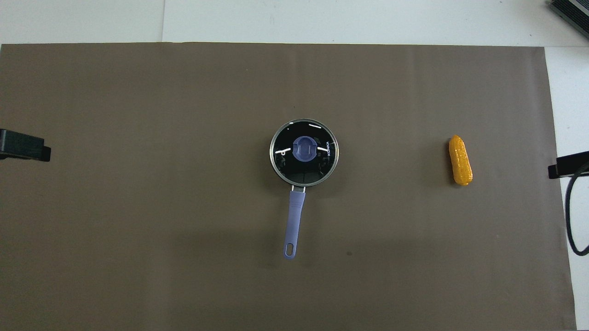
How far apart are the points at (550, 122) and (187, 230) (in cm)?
105.9
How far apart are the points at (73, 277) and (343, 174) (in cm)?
76.2
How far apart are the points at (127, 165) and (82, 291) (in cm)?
34.3
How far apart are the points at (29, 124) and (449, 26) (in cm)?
125.5
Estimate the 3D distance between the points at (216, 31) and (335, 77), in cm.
37.7
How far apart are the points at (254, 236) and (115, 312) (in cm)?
40.5
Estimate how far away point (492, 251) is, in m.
0.854
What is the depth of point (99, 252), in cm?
82.9
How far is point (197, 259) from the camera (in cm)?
84.6
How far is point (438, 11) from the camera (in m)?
0.958
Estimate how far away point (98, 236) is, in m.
0.842
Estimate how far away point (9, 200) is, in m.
0.855
